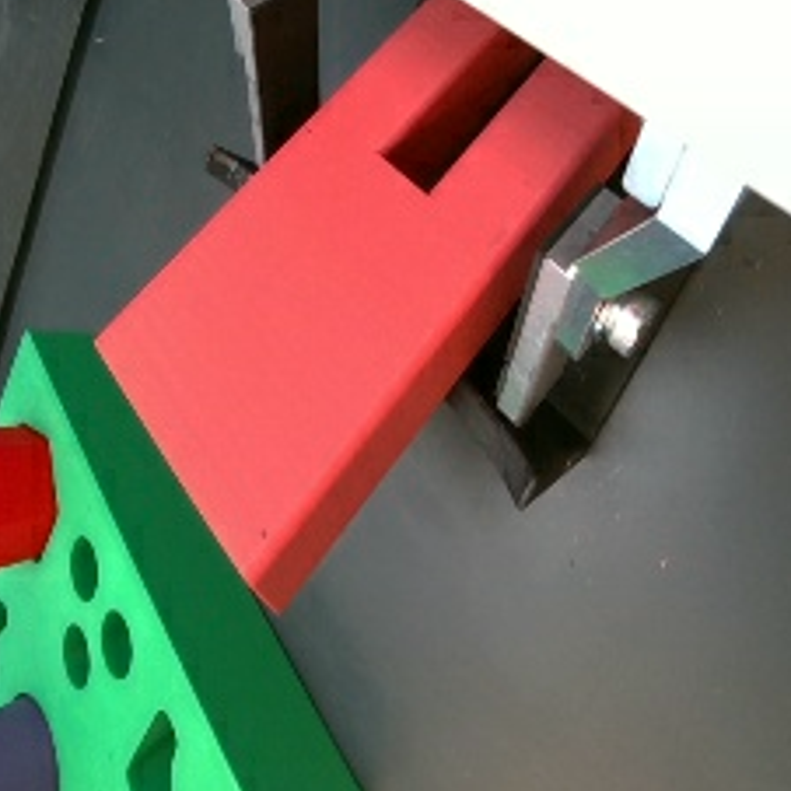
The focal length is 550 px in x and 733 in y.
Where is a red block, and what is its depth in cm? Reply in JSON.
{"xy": [299, 344], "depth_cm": 12.3}
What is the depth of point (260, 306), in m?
0.128
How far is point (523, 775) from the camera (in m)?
0.192
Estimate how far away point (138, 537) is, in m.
0.238
